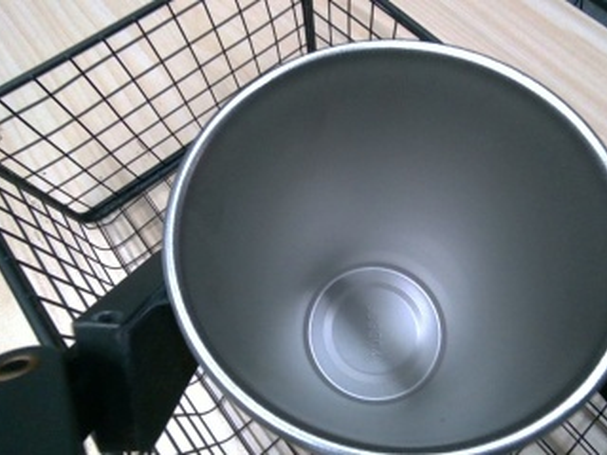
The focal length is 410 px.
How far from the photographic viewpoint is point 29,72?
0.142 m

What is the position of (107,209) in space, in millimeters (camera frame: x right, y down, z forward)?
(-94, -9, 207)

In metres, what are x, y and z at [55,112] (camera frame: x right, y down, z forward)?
(-0.136, -0.063, 0.238)

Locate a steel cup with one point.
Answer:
(404, 247)

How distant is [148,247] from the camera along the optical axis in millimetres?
200

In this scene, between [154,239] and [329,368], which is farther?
[154,239]

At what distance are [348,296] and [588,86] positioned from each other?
197 millimetres

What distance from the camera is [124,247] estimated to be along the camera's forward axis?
202mm

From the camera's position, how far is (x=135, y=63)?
0.810 feet

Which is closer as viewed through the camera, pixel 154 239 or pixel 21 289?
pixel 21 289

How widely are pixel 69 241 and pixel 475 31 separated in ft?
0.810

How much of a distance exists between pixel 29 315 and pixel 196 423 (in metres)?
0.086

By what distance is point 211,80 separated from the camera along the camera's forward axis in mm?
237

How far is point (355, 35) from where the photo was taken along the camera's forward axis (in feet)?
0.791

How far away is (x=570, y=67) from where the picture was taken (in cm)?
21.9

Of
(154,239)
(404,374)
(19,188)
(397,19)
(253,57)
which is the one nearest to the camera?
(404,374)

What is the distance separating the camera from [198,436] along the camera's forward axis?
0.549 feet

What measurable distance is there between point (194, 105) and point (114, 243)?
0.085m
